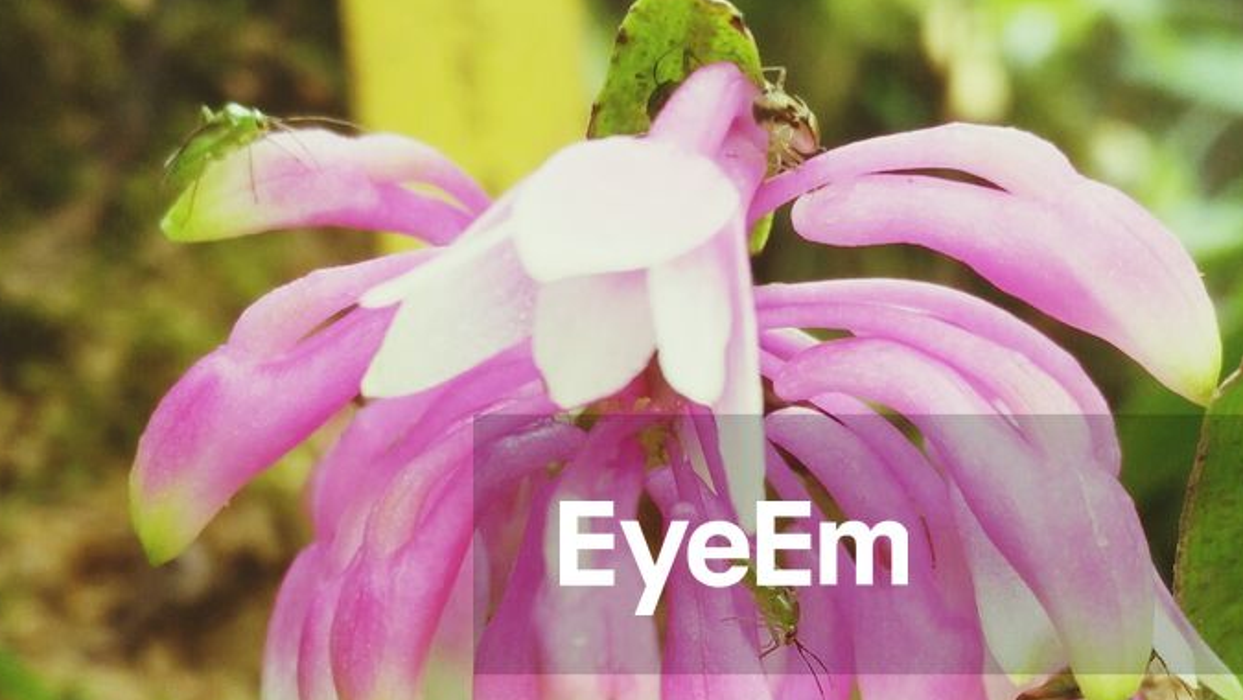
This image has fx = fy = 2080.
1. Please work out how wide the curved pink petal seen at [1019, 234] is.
Side to side, the width of the curved pink petal seen at [1019, 234] is about 0.8 cm.
